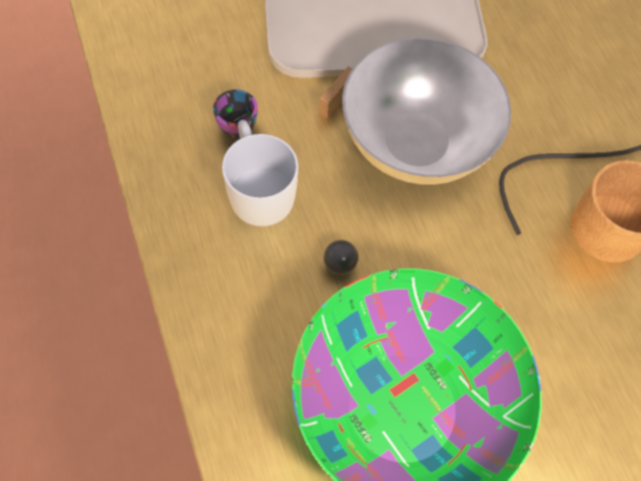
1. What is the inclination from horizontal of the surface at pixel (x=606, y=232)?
89°
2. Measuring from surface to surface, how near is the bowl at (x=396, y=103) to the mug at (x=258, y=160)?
6.9 centimeters
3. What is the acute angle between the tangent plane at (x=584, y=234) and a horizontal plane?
87°
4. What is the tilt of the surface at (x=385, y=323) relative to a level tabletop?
50°
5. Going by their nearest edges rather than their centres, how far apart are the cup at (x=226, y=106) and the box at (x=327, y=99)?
7.7 centimeters
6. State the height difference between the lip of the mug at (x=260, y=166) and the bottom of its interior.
6.5 centimeters
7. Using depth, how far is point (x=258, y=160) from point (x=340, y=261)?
16.4 centimeters
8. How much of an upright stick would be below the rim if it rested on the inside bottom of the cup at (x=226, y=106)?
3.1 centimeters
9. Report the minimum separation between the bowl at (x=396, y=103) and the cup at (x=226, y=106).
10.6 centimeters
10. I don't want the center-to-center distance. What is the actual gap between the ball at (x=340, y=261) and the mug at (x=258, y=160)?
6.5 centimeters
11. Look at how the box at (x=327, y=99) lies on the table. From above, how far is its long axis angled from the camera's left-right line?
54°
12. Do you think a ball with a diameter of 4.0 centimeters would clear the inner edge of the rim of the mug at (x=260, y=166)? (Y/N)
Y
